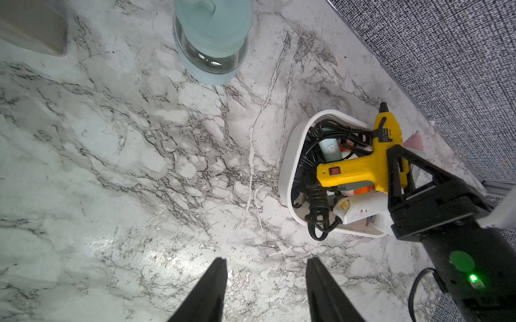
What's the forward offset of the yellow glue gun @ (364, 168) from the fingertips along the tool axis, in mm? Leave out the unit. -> 146
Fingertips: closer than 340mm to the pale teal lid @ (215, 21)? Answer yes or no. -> Yes.
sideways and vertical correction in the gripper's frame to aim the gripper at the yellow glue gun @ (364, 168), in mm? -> right 132 / down 23
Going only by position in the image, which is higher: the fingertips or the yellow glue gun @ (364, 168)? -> The yellow glue gun @ (364, 168).
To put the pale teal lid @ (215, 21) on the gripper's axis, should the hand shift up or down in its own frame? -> up
